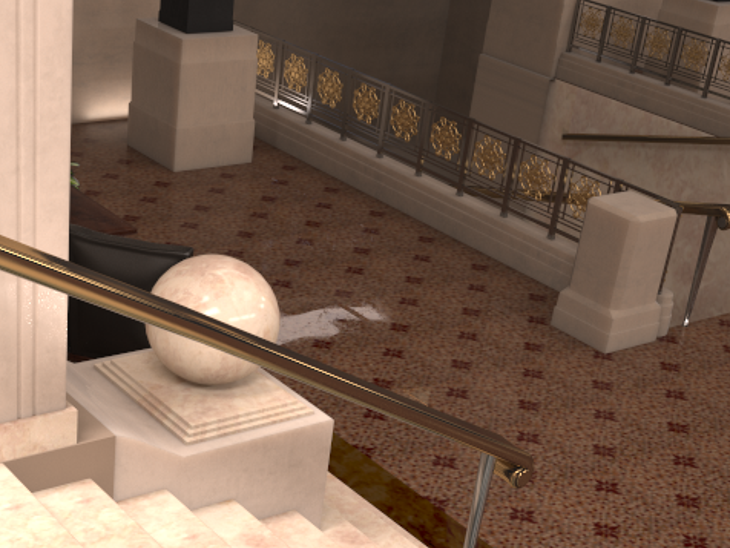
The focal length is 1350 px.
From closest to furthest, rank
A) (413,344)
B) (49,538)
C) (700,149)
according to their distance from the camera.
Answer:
(49,538)
(413,344)
(700,149)

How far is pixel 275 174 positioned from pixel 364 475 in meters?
4.46

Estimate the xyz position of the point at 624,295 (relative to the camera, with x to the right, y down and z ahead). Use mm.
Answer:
(1482, 136, 7940)

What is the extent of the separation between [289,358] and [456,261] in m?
5.29

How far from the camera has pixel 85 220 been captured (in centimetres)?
777

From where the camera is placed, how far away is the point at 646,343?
8220 millimetres

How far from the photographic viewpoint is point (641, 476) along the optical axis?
21.8 ft

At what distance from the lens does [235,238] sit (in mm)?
9034

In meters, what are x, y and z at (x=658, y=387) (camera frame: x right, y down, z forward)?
(1.63, 0.64, 7.65)

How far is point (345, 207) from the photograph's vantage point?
9871 millimetres

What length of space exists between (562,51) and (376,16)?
8316 millimetres

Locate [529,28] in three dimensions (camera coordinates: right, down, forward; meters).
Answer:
(1.66, -2.46, 14.50)

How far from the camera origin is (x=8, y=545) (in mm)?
3747

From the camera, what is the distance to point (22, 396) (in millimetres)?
4167

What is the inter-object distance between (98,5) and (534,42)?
5.26 m

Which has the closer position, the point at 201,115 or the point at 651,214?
the point at 651,214

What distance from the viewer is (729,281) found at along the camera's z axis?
42.5 feet

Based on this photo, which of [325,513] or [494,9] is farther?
[494,9]

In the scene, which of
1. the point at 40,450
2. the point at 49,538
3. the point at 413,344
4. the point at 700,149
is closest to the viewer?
the point at 49,538

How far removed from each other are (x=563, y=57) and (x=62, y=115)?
428 inches

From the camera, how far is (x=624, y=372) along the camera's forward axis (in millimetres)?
7792

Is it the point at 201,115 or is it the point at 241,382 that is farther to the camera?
the point at 201,115

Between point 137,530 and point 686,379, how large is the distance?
14.6ft
